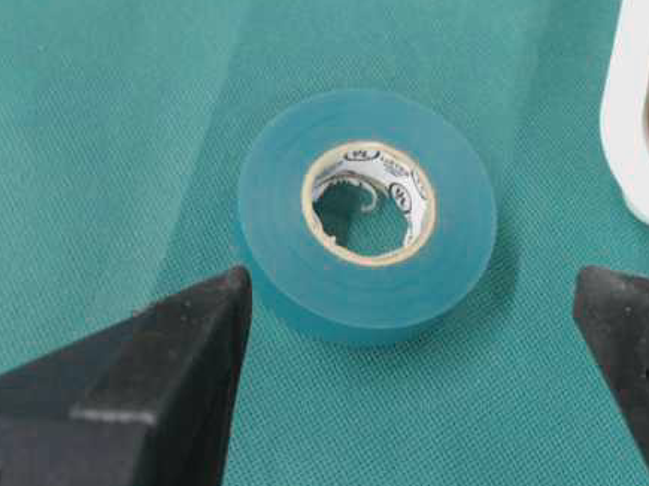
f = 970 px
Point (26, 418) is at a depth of 8.5 cm.
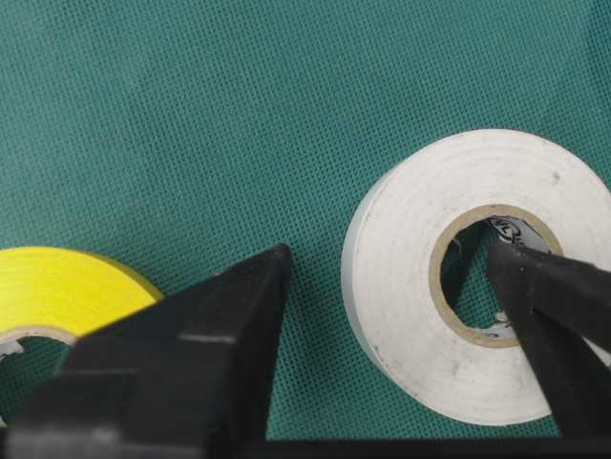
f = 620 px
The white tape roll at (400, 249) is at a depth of 15.9 cm.
